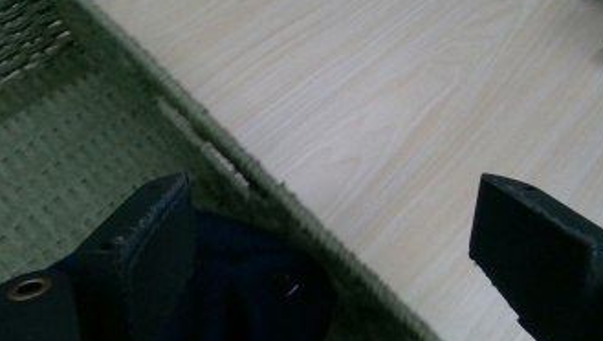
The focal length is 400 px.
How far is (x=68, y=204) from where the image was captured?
0.871ft

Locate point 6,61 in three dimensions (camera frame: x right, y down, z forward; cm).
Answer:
(-22.0, -8.1, 29.3)

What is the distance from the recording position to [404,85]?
331 millimetres

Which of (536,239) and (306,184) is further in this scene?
(306,184)

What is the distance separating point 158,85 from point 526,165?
270mm

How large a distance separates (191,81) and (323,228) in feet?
0.729

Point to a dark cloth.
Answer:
(248, 319)

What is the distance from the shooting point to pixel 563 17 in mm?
381

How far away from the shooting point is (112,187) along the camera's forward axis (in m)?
0.272

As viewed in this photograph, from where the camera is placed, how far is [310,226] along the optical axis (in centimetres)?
15.0

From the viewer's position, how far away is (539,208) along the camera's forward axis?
3.12 inches

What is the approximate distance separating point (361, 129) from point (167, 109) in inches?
5.96

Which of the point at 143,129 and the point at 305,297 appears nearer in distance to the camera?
the point at 305,297

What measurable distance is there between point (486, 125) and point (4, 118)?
0.370 metres

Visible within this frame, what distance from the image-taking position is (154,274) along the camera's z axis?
0.249ft

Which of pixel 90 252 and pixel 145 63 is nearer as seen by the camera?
pixel 90 252

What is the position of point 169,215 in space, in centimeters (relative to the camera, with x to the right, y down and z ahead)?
(-2.8, 0.9, 8.3)

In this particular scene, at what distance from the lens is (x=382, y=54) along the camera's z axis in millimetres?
346
